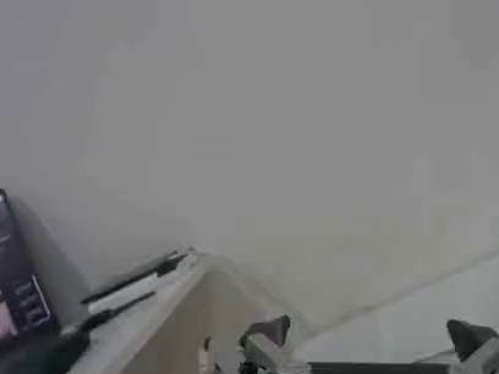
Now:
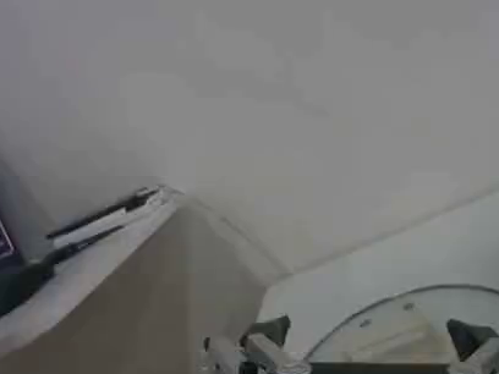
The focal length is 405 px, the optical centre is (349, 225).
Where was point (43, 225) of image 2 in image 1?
[79, 293]
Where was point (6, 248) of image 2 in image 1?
[43, 314]
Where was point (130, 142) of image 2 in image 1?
[162, 209]
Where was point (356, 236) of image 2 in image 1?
[382, 293]
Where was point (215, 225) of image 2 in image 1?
[243, 286]
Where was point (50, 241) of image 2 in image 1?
[85, 307]
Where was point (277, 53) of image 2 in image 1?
[301, 122]
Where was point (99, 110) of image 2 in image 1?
[135, 180]
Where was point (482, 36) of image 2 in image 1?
[498, 98]
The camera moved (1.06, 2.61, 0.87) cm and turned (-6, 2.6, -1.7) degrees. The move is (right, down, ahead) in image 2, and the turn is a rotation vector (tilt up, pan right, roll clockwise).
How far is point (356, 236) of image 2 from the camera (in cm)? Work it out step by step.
Same point in image 1: (382, 293)
Lens distortion: small
With the camera's turn undone = (382, 293) rotated by (6, -2.6, 1.7) degrees = (362, 251)
Disparity in y = 251 - 236 = 15 px
Pixels from centre = 251 - 225 = 26 px
Depth = (focal length * move down - pixels from centre * move ahead) / disparity = (405 * 2.61 - 26 * 0.87) / 15 = (1057.05 - 22.62) / 15 = 1034.43 / 15 = 69.0 cm
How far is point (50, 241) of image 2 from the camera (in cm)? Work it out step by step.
Same point in image 1: (85, 307)
Lens distortion: small
With the camera's turn undone = (85, 307) rotated by (6, -2.6, 1.7) degrees = (60, 257)
Disparity in y = 257 - 241 = 16 px
Pixels from centre = 257 - 225 = 32 px
Depth = (focal length * move down - pixels from centre * move ahead) / disparity = (405 * 2.61 - 32 * 0.87) / 16 = (1057.05 - 27.84) / 16 = 1029.21 / 16 = 64.3 cm
